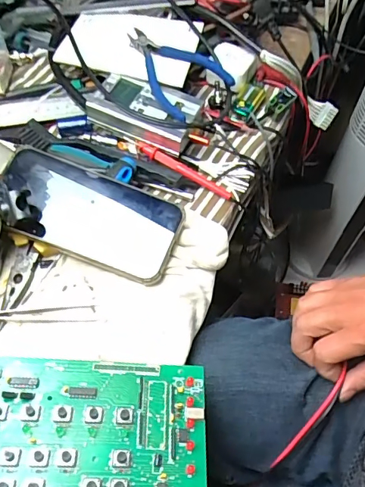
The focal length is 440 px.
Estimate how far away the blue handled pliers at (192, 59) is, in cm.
46.7
